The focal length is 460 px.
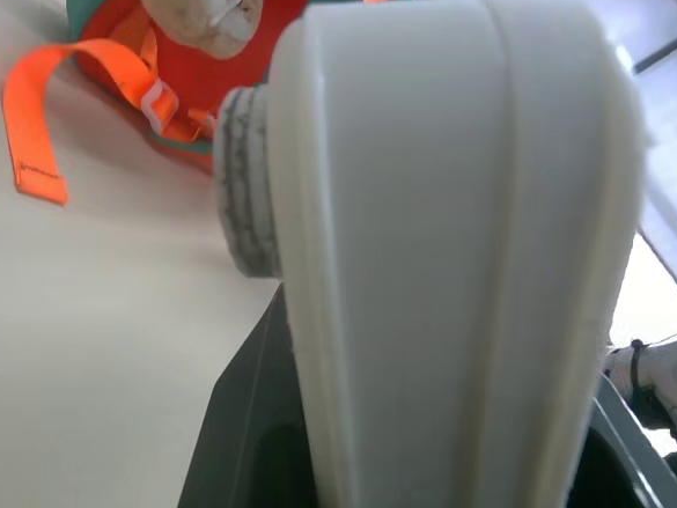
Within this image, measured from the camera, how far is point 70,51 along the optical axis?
0.278 meters

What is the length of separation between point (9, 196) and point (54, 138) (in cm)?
5.4

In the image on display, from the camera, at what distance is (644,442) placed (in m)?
0.065

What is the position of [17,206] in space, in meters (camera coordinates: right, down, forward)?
(-0.149, -0.022, 0.209)

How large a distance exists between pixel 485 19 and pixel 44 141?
0.840 ft

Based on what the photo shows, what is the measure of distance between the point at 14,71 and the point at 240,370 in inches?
10.62

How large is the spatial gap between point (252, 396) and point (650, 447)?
0.057 metres

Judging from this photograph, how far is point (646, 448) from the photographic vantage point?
64mm

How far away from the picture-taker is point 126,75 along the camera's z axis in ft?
0.971

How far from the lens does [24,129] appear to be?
23.4 cm

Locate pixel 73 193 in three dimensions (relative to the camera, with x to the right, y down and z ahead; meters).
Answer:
(-0.140, -0.032, 0.238)

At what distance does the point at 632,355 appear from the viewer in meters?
0.382

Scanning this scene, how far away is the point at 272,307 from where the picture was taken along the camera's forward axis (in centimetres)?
7.9

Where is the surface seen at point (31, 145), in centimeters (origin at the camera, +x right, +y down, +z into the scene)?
(-15.8, -5.6, 23.2)

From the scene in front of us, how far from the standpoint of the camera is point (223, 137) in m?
0.061

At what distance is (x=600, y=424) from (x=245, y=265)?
0.055m

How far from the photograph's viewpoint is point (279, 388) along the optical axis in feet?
0.201
